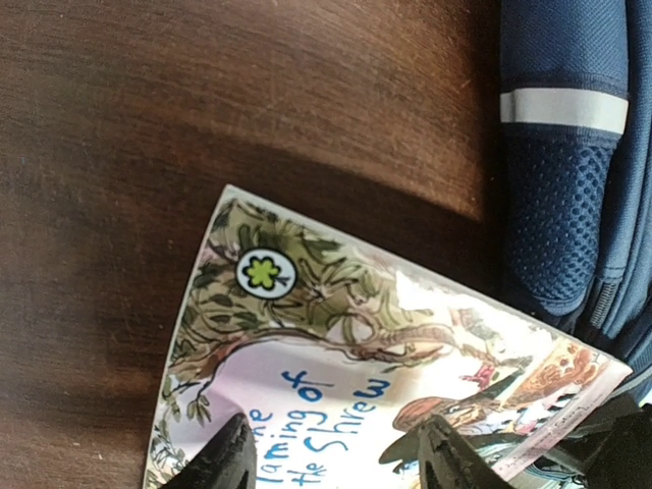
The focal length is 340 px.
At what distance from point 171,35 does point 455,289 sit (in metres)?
0.10

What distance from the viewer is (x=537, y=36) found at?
0.241ft

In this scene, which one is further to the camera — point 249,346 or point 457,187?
point 457,187

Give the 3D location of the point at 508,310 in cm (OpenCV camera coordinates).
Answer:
(5.1, 1.6, 9.1)

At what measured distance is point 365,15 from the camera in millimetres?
86

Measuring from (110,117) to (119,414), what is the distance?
8.3 cm

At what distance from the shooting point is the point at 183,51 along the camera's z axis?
0.223 ft

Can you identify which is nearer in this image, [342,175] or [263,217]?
[263,217]

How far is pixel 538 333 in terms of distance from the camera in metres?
0.10

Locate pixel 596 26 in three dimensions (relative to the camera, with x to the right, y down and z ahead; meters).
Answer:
(0.074, -0.064, 0.062)

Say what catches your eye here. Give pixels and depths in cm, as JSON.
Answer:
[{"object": "picture book", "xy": [336, 345], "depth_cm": 8.5}]

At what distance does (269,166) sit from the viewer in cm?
8.6

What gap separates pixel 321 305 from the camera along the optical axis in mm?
80

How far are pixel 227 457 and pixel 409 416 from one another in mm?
61

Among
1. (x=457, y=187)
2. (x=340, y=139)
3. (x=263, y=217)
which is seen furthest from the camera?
(x=457, y=187)

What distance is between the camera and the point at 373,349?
8.7 cm

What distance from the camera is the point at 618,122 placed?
71mm

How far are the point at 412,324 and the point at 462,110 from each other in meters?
0.08
